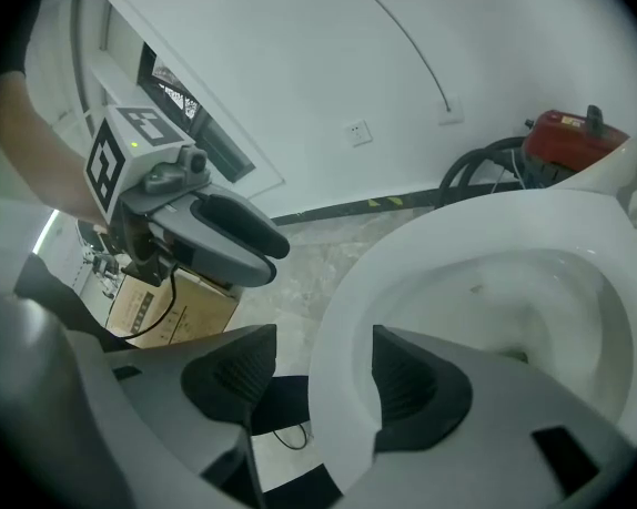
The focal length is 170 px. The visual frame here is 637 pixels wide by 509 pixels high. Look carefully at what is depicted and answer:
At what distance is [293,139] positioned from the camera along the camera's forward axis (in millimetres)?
665

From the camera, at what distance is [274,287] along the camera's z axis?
3.120ft

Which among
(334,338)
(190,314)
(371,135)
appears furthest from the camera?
(190,314)

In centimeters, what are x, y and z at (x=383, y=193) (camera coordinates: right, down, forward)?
(30.9, -28.9, 73.5)

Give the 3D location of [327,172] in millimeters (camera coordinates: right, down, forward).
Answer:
(44, -397, 756)

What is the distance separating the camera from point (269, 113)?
584mm

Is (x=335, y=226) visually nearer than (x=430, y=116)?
No

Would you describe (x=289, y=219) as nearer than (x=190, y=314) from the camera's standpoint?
No

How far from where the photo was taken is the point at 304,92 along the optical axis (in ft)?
1.535

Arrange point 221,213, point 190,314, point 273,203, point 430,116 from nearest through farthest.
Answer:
point 221,213 < point 430,116 < point 190,314 < point 273,203

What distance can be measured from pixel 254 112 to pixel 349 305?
87.8 centimetres

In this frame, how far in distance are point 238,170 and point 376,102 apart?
4.739 ft

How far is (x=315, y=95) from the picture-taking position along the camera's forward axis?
18.47 inches

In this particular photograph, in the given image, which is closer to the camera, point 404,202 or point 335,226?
point 404,202

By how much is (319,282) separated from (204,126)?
5.180 feet

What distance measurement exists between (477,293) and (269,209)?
49.30 inches

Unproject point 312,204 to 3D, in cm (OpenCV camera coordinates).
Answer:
(-3.8, -30.3, 99.1)

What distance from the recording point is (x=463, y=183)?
1.539ft

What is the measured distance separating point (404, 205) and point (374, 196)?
151 mm

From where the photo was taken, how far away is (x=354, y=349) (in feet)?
0.527

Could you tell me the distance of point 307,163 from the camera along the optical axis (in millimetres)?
755

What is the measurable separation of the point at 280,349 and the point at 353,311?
2.212 feet

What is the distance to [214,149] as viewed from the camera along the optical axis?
1255 mm
